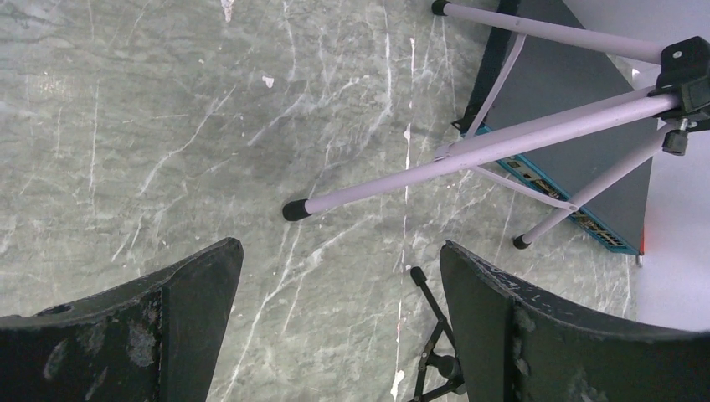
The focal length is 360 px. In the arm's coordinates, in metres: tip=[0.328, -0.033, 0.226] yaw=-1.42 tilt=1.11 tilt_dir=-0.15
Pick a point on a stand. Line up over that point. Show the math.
Stand: pixel (676, 102)
Spot straight below the gripper: (229, 248)
Offset right in the picture: about 0.215 m
Offset up in the picture: about 0.094 m
Picture right, in the arm's axes = (cos(yaw), sin(yaw)) = (cos(-1.42), sin(-1.42)) = (0.150, -0.989)
Picture up, in the arm's axes = (-sin(yaw), cos(yaw)) = (0.989, 0.150)
Move = offset right * picture right + offset up * picture up = 0.215 * (0.150, -0.989) + 0.094 * (0.989, 0.150) = (0.125, -0.199) m
New position = tip + move = (0.328, -0.033) + (0.125, -0.199) = (0.453, -0.232) m
Distance to move = sqrt(0.125^2 + (-0.199)^2) = 0.235 m
Lined up before moving (within 0.02 m)? 0.235 >= 0.02, so no
